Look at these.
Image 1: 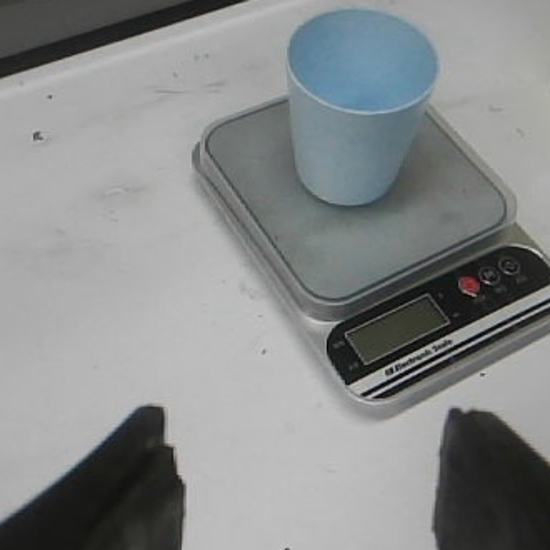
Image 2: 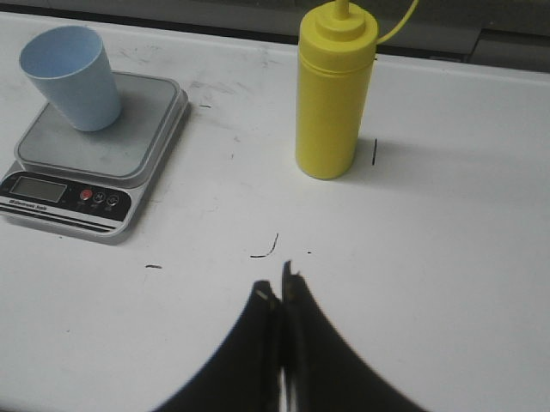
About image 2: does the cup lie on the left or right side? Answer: left
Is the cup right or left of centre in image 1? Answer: right
